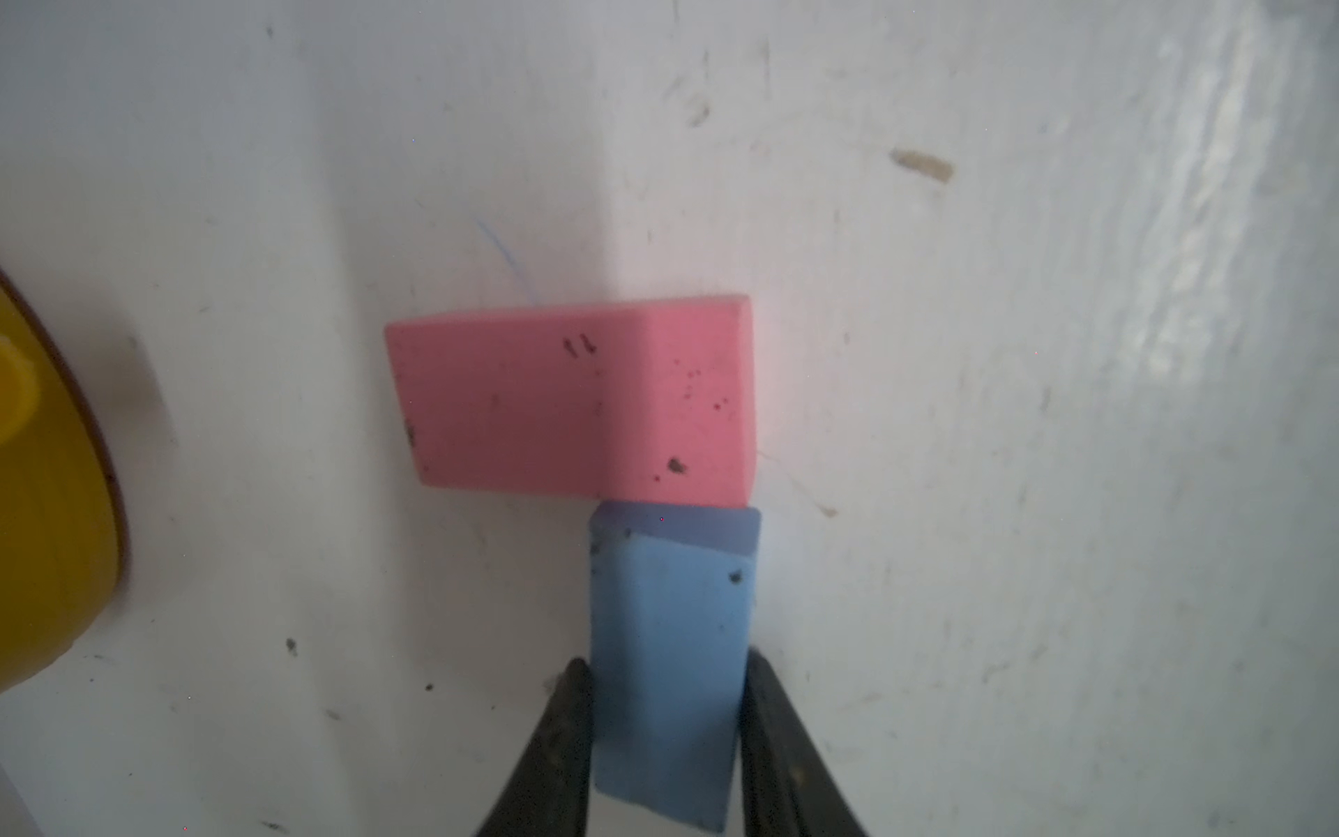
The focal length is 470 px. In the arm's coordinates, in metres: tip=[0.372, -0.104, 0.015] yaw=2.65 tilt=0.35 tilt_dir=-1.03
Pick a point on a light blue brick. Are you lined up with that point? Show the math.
Light blue brick: pixel (671, 594)
Going straight down, the gripper lands at: (666, 675)
Gap right in the picture ≈ 0.004 m
Gap up in the picture ≈ 0.027 m
Picture right, in the arm's axes = (cos(yaw), sin(yaw)) = (cos(2.65), sin(2.65)) = (-0.882, 0.472)
Picture up, in the arm's axes = (-sin(yaw), cos(yaw)) = (-0.472, -0.882)
Move = gap right × picture right + gap up × picture up = 0.004 × (-0.882, 0.472) + 0.027 × (-0.472, -0.882) = (-0.016, -0.022) m
Target = tip + move = (0.372, -0.104) + (-0.016, -0.022) = (0.356, -0.126) m
Length of the move = √((-0.016)² + (-0.022)²) = 0.027 m
Lined up (within 0.02 m)? 0.027 ≥ 0.02, so no
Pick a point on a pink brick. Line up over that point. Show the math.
Pink brick: pixel (573, 399)
Going straight down, the gripper lands at: (666, 675)
Gap right in the picture ≈ -0.011 m
Gap up in the picture ≈ 0.057 m
Picture right, in the arm's axes = (cos(yaw), sin(yaw)) = (cos(2.65), sin(2.65)) = (-0.882, 0.472)
Picture up, in the arm's axes = (-sin(yaw), cos(yaw)) = (-0.472, -0.882)
Move = gap right × picture right + gap up × picture up = -0.011 × (-0.882, 0.472) + 0.057 × (-0.472, -0.882) = (-0.017, -0.055) m
Target = tip + move = (0.372, -0.104) + (-0.017, -0.055) = (0.355, -0.159) m
Length of the move = √((-0.017)² + (-0.055)²) = 0.058 m
Already lined up (within 0.02 m)? 0.058 ≥ 0.02, so no
